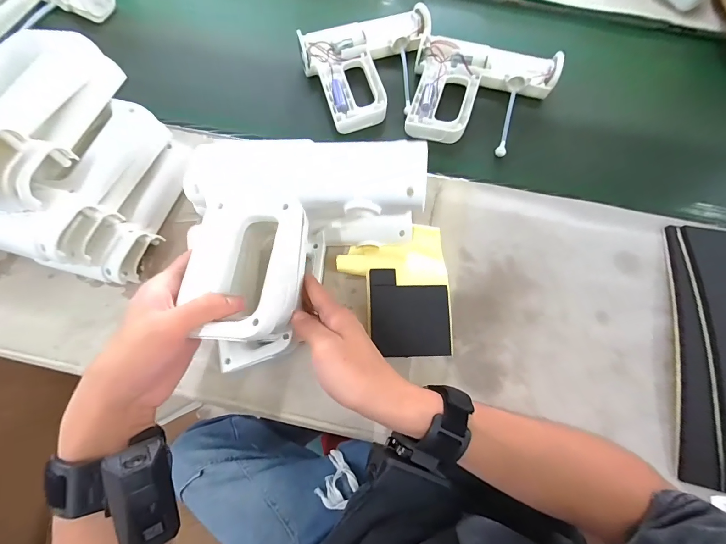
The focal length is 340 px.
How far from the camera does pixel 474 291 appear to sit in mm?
414

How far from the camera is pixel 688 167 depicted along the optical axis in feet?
2.274

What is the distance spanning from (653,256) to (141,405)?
0.571 m

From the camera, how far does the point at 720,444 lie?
34.8 cm

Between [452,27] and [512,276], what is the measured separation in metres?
0.566

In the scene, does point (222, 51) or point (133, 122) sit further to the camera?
point (222, 51)

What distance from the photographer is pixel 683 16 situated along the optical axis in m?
0.588

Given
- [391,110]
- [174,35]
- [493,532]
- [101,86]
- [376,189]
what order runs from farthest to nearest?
[174,35], [391,110], [101,86], [493,532], [376,189]

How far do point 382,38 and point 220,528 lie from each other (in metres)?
0.814

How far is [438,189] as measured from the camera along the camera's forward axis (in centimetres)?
45.5

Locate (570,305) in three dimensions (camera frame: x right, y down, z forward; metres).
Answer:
(0.255, 0.041, 0.414)

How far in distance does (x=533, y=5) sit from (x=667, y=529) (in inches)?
29.97

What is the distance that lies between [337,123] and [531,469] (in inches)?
18.34

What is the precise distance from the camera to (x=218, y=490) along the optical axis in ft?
1.796

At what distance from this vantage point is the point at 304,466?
0.531 m

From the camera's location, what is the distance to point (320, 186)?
0.951 feet

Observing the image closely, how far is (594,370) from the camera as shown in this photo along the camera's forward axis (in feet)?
1.287

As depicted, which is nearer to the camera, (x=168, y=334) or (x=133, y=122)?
(x=168, y=334)

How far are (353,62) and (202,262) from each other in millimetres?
417

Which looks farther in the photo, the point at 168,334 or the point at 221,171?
the point at 221,171

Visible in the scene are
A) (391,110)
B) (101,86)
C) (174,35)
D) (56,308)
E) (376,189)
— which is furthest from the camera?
(174,35)

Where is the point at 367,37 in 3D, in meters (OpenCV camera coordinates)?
(0.007, -0.371, 0.532)

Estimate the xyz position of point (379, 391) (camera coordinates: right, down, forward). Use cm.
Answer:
(1.2, 8.9, 24.8)
